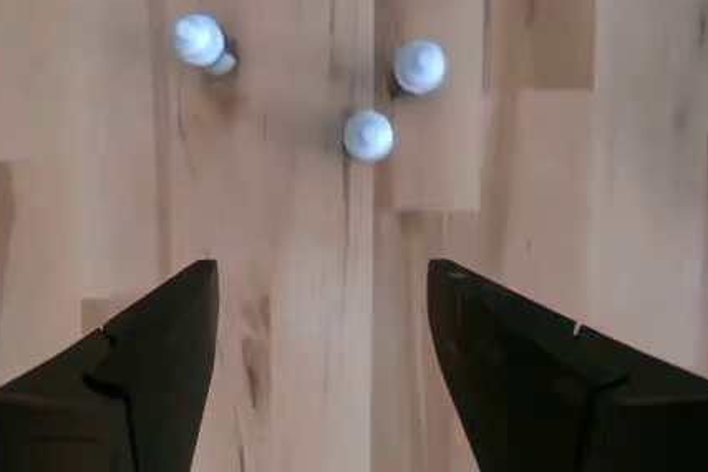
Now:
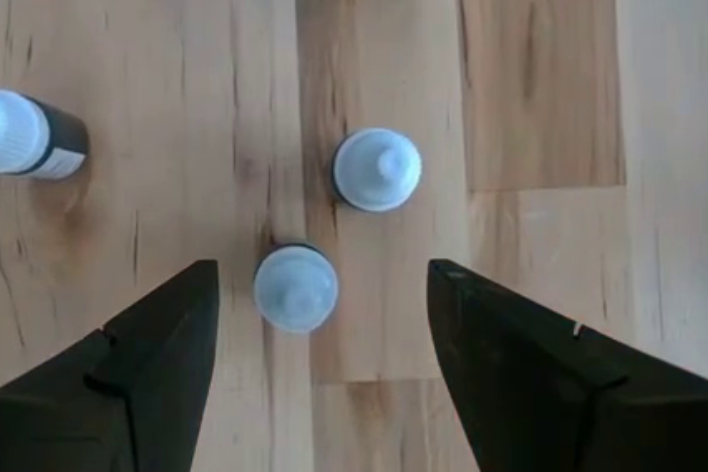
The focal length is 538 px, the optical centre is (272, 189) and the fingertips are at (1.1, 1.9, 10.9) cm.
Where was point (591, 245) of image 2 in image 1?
[565, 131]
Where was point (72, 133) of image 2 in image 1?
[231, 45]
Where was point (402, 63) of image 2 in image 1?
[443, 2]
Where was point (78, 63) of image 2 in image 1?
[231, 0]
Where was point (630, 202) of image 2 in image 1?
[595, 103]
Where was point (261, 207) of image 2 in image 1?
[345, 96]
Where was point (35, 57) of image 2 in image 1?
out of view
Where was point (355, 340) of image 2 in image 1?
[403, 183]
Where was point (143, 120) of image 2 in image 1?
[271, 37]
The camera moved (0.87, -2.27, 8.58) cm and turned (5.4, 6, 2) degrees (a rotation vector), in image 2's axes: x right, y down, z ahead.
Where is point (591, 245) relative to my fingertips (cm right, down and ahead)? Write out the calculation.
Same point in image 1: (565, 131)
Lens distortion: small
With the camera's turn undone = (565, 131) rotated by (-5.4, -6, -2) degrees = (493, 175)
Disparity in x = 493 - 591 = -98 px
Pixels from centre = 493 - 272 = 221 px
Depth = (focal length * move right - pixels from centre * move ahead) / disparity = (538 * 0.87 - 221 * 8.58) / (-98) = (468.06 - 1896.18) / (-98) = -1428.12 / (-98) = 14.6 cm
Right of the camera = (x - centre x) * depth / focal length = (591 - 272) * 14.6 / 538 = 8.7 cm
Down from the camera = (y - centre y) * depth / focal length = (245 - 189) * 14.6 / 538 = 1.5 cm
Offset = (right, down, depth) - fingertips = (8.7, 1.5, 14.6) - (1.1, 1.9, 10.9) = (7.6, -0.4, 3.7) cm
Between the fingers? no
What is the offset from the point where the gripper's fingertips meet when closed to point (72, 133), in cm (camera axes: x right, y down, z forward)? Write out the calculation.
Same point in image 1: (231, 45)
Lens distortion: small
With the camera's turn undone = (231, 45) rotated by (-5.4, -6, -2) degrees = (171, 99)
Disparity in x = 171 - 72 = 99 px
Pixels from centre = 171 - 272 = -101 px
Depth = (focal length * move right - pixels from centre * move ahead) / disparity = (538 * 0.87 - (-101) * 8.58) / 99 = (468.06 - (-866.58)) / 99 = 1334.64 / 99 = 13.5 cm
Right of the camera = (x - centre x) * depth / focal length = (72 - 272) * 13.5 / 538 = -5.0 cm
Down from the camera = (y - centre y) * depth / focal length = (133 - 189) * 13.5 / 538 = -1.4 cm
Offset = (right, down, depth) - fingertips = (-5.0, -1.4, 13.5) - (1.1, 1.9, 10.9) = (-6.1, -3.3, 2.6) cm
Between the fingers? no
